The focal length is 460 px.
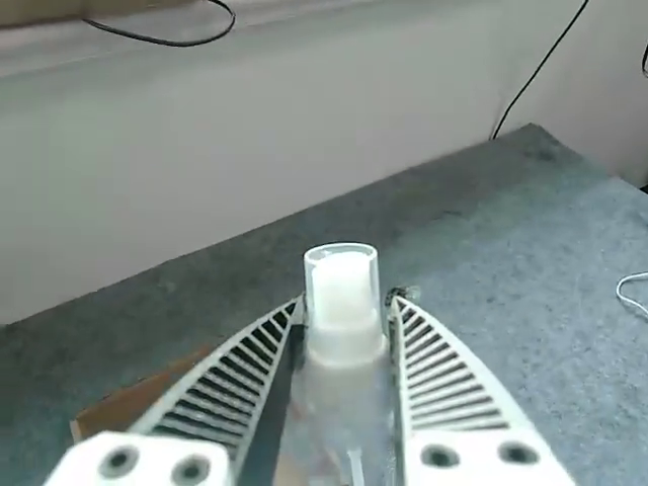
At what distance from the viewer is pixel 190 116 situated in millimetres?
423

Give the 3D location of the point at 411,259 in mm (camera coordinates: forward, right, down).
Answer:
(515, 100, 20)

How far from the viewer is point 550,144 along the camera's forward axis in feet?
2.253

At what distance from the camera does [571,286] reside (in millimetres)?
489

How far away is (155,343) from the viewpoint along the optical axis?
1.434 ft

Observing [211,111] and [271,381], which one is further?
[211,111]

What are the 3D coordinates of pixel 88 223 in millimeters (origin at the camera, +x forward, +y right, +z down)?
(434, -222, -18)

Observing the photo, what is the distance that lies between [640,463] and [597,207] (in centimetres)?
32.8

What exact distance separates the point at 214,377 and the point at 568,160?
687mm

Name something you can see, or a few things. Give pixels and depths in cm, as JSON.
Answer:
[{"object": "pale wall", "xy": [203, 152], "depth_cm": 45.3}]

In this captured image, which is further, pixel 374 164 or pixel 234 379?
pixel 374 164

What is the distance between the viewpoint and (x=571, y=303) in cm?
47.2

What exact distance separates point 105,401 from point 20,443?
8.9 centimetres

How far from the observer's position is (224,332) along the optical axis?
0.446 m

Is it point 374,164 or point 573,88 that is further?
point 573,88

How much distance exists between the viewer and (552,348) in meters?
0.433

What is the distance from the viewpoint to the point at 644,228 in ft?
1.813
